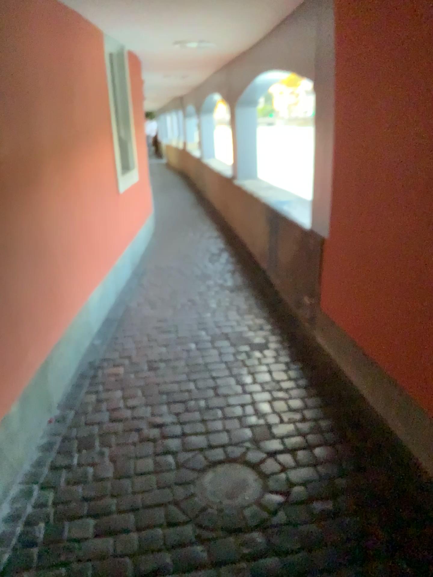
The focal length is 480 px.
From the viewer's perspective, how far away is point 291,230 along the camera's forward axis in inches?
138

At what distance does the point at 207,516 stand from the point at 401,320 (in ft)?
3.56

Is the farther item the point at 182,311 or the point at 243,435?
the point at 182,311

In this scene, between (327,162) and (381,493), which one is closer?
(381,493)

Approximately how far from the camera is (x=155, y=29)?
331 centimetres

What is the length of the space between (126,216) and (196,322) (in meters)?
1.34

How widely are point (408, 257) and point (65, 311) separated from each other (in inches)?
67.2

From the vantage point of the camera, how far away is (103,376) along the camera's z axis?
2.70 m

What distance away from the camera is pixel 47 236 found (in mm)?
2359

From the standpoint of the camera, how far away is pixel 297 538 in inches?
62.4

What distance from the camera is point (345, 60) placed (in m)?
2.37

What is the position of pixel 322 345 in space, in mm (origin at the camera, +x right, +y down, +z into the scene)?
(625, 367, 2832)

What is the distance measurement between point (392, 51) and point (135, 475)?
6.47 ft

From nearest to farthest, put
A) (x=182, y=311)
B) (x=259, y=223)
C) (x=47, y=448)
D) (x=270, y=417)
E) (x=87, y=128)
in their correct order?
(x=47, y=448), (x=270, y=417), (x=87, y=128), (x=182, y=311), (x=259, y=223)

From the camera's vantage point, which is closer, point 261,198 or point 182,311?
point 182,311

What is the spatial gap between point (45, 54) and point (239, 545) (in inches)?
95.3

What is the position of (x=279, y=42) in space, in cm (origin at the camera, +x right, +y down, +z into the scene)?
(50, -187, 378)

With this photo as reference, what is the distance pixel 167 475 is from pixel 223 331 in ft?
4.40

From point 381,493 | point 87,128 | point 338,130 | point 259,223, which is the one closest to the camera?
point 381,493

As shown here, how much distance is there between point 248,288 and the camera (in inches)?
152

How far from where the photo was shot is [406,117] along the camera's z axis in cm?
186

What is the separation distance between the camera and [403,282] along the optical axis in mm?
1980

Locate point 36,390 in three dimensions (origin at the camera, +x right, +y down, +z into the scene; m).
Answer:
(-0.78, 0.47, 2.11)
